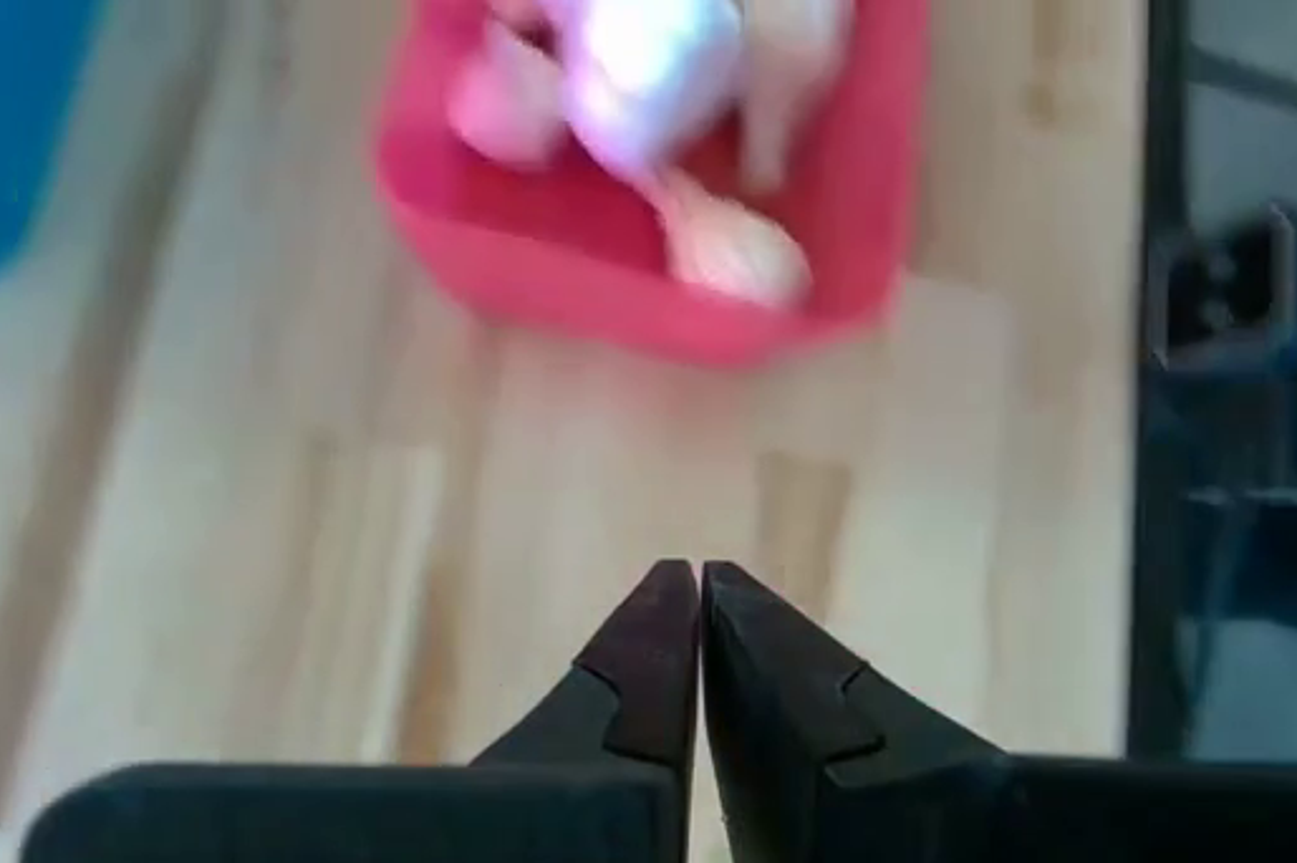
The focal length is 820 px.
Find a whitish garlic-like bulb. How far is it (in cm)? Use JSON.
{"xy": [738, 256], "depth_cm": 22.1}
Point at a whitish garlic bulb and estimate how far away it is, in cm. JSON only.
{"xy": [778, 104], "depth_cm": 25.4}
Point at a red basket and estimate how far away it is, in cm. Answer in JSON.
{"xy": [531, 261], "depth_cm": 20.2}
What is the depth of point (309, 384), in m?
0.235
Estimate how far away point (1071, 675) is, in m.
0.266
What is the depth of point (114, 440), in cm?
22.3
